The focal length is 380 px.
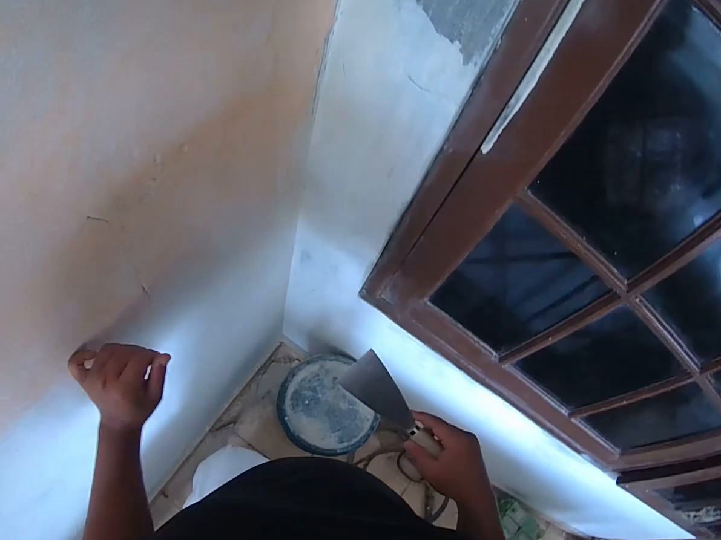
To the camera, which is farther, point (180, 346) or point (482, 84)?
point (180, 346)

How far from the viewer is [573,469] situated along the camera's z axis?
822mm

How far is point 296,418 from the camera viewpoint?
1011 millimetres

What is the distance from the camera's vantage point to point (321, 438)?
98.9cm

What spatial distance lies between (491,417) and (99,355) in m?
0.88

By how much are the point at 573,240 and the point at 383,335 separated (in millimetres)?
565

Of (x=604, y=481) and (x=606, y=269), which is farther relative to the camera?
(x=604, y=481)

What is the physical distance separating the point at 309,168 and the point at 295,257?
30.3cm

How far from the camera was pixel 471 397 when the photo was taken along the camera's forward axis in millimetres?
860

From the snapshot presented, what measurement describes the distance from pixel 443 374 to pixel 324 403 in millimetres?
381

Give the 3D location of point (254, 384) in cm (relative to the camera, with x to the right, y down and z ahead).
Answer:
(-40.7, 44.1, 135.1)

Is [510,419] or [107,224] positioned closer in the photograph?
[107,224]

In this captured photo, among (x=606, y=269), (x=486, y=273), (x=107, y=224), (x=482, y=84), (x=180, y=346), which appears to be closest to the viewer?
(x=107, y=224)

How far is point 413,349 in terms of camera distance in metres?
0.88

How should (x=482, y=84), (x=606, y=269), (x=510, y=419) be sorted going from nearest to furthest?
(x=482, y=84), (x=606, y=269), (x=510, y=419)

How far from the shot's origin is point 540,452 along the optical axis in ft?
2.80

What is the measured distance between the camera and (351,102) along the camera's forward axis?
46.2 cm

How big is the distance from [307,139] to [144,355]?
387 millimetres

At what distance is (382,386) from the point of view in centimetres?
48.9

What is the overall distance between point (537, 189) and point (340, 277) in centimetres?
47.4

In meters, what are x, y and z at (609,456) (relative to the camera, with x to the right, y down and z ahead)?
(0.640, 0.473, 0.709)

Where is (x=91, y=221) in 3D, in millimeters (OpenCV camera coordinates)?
(-228, -42, 256)

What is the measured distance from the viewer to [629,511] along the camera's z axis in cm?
76.5
